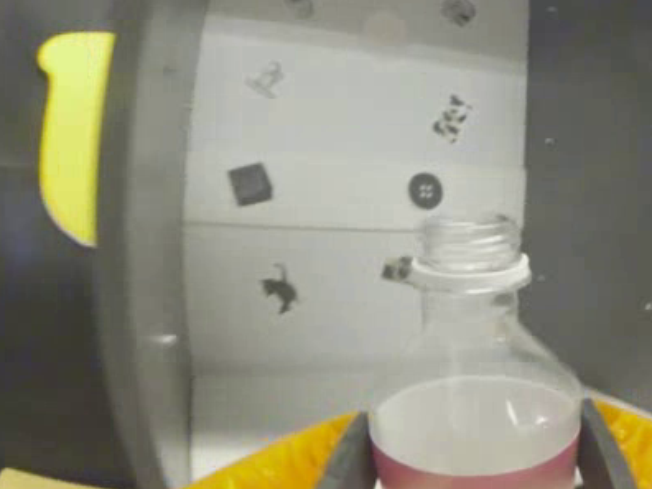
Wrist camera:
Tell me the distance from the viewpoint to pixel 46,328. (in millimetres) Depth: 634 mm.
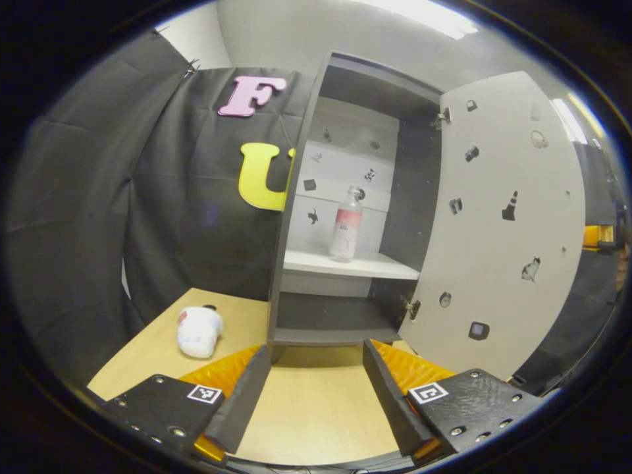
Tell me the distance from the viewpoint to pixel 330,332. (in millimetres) Depth: 489 mm.
